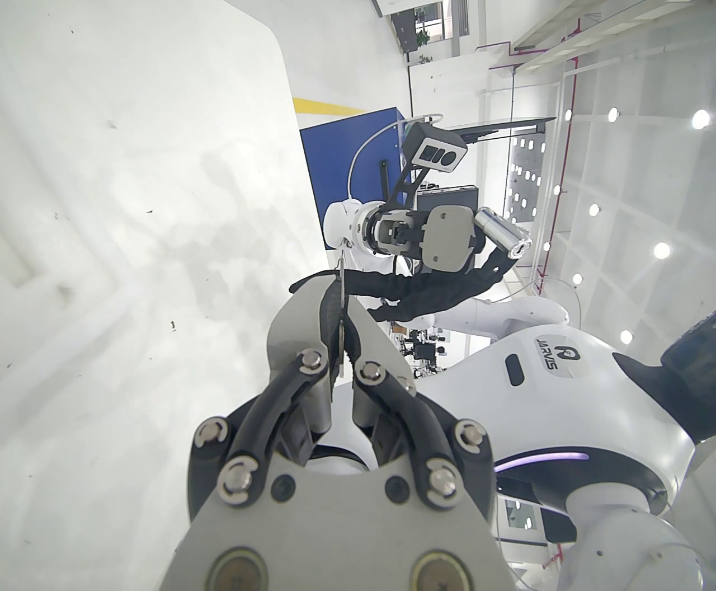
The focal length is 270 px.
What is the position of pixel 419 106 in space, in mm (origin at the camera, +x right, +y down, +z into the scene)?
(1808, -4520, 6063)

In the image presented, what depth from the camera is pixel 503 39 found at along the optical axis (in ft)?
16.975

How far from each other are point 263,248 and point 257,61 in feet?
1.120

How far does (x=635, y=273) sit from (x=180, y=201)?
635.3 cm

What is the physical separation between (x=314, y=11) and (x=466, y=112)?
17.009 feet

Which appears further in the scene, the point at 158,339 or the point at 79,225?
the point at 158,339

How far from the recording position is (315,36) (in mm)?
2182

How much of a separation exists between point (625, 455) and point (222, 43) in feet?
2.594

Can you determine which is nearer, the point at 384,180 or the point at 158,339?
the point at 158,339

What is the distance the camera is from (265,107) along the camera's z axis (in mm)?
489

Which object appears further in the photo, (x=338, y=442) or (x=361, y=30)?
(x=361, y=30)

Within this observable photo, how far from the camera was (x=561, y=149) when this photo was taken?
5.481m

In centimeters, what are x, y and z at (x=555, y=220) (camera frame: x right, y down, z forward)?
(489.3, -181.3, 591.0)

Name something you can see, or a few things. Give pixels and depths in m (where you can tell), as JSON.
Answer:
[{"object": "key", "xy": [341, 270]}, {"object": "lock", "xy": [503, 237], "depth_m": 0.217}]

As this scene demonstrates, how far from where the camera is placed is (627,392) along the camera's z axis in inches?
13.33

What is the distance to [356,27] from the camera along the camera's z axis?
3244mm

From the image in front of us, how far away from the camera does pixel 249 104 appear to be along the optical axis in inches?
17.38

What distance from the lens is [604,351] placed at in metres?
0.395
